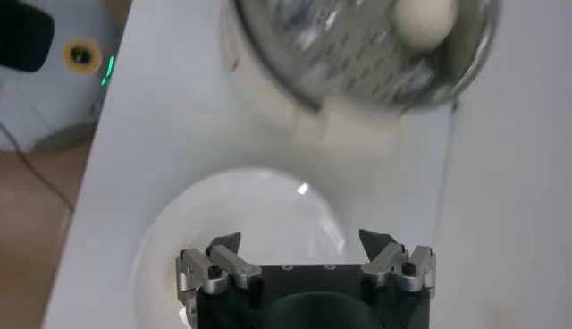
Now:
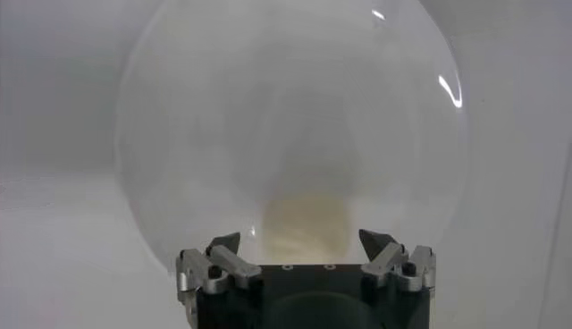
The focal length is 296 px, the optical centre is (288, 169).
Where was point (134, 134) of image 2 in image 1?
[143, 268]
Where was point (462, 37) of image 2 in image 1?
[351, 207]
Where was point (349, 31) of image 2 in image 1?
[277, 207]
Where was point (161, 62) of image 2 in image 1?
[165, 227]
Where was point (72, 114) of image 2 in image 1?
[108, 251]
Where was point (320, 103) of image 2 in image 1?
[257, 247]
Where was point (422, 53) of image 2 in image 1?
[320, 222]
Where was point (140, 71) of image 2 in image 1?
[153, 233]
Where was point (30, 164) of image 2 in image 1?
[78, 279]
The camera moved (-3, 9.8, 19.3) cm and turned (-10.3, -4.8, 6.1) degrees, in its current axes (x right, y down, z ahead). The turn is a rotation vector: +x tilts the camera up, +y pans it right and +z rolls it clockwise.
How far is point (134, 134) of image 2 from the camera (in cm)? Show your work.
Match in image 1: (143, 268)
Lens distortion: small
Corrected for the turn = (143, 268) rotated by (10.3, 4.8, -6.1) degrees = (186, 222)
Disparity in y = 222 - 134 = 88 px
Pixels from centre = 222 - 169 = 53 px
Depth = (focal length × move down - pixels from centre × move ahead) / disparity = (296 × 9.8 - 53 × 19.3) / 88 = (2900.8 - 1022.9) / 88 = 1877.9 / 88 = 21.3 cm
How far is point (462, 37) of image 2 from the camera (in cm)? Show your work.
Match in image 1: (351, 207)
Lens distortion: small
Corrected for the turn = (351, 207) rotated by (10.3, 4.8, -6.1) degrees = (378, 146)
Disparity in y = 146 - 37 = 109 px
Pixels from centre = 146 - 169 = -23 px
Depth = (focal length × move down - pixels from centre × move ahead) / disparity = (296 × 9.8 - (-23) × 19.3) / 109 = (2900.8 - (-443.9)) / 109 = 3344.7 / 109 = 30.7 cm
